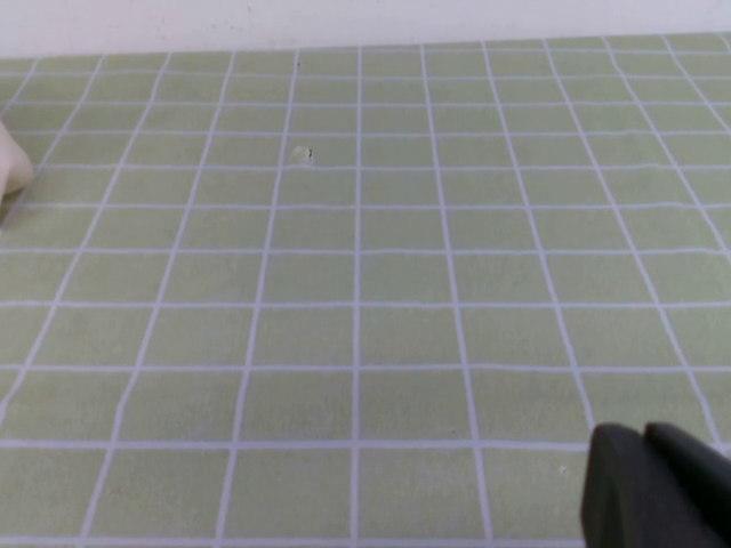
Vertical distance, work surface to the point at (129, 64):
0 mm
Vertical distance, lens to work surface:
253 mm
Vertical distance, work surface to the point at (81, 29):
16 mm
